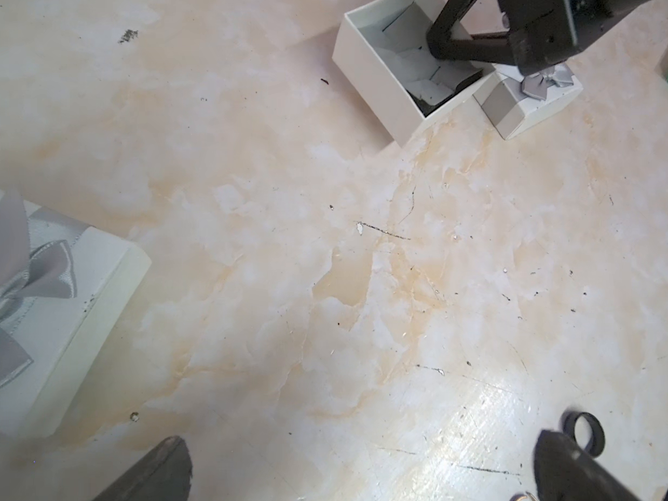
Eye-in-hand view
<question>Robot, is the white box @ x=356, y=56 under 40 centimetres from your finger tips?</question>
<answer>Yes</answer>
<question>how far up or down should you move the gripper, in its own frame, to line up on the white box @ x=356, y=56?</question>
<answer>Up: 8.8 centimetres</answer>
